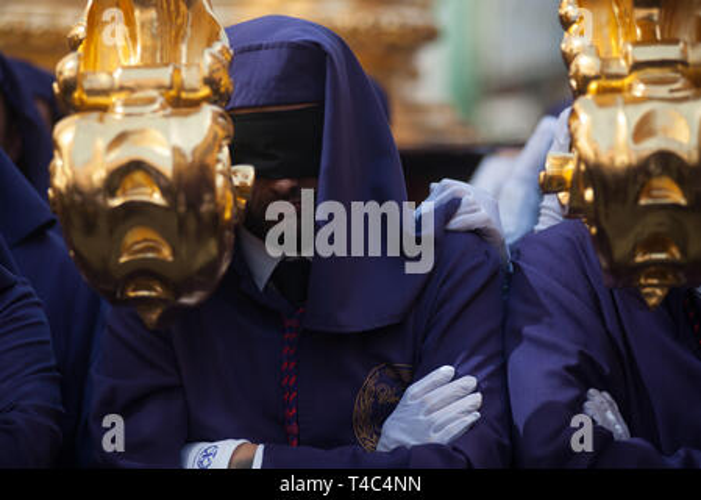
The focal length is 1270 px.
- How much farther than the black face covering @ 280,142 is the white glove @ 525,185 from the camera?
a. 2ft b. 1ft
- a. 2ft
- Give me the range from the camera to the surface at 622,244.
a. 4ft b. 2ft
- a. 4ft
- Find the depth of the surface at 526,332.
a. 8ft b. 5ft c. 4ft d. 3ft
- b. 5ft
- How far from the black face covering @ 280,142 is the white glove @ 525,185?
a. 5ft b. 2ft c. 10ft d. 1ft
- b. 2ft
- How far is the surface at 169,280 from where the picture was taken?
a. 1ft b. 2ft c. 3ft d. 4ft
- d. 4ft
